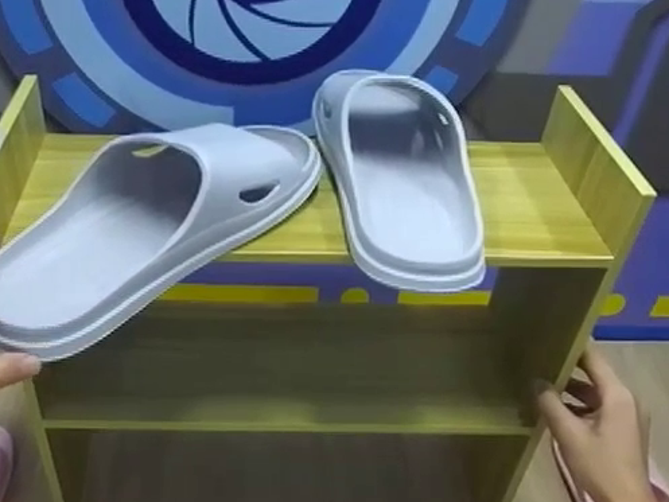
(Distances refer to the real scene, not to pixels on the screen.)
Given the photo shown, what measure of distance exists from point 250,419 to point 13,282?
0.246 m

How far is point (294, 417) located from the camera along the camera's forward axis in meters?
0.572

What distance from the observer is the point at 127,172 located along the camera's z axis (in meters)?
0.479

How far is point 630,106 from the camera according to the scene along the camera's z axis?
767 mm

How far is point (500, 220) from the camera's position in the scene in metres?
0.514

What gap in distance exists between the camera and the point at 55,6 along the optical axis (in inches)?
25.21

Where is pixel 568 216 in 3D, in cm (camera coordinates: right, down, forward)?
(16.0, -2.3, 52.2)

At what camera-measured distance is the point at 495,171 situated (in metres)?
0.566

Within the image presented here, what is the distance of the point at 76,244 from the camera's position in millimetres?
423

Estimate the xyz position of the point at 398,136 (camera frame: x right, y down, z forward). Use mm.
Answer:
(48, -90, 578)

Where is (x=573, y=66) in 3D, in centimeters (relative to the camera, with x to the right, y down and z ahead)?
(22.8, -17.8, 73.9)

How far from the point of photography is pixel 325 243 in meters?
0.474

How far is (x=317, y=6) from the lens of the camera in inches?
26.37
